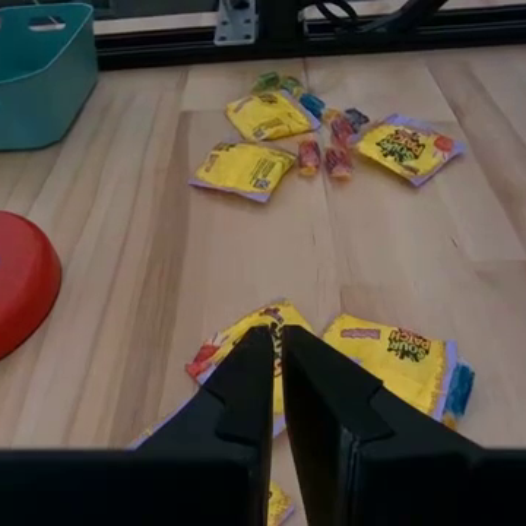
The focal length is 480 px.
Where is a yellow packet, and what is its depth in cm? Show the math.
Location: (268, 116)
Opposite edges: (233, 123), (304, 108)
Apparent size = √((304 - 233)² + (123 - 108)²) = 73 px
True size ≈ 7.4 cm
Distance = focal length × true size / apparent size = 480 × 7.4 / 73 = 48.7 cm
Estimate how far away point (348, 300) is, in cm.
31.5
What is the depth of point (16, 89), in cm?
42.5
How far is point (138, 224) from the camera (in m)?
0.388
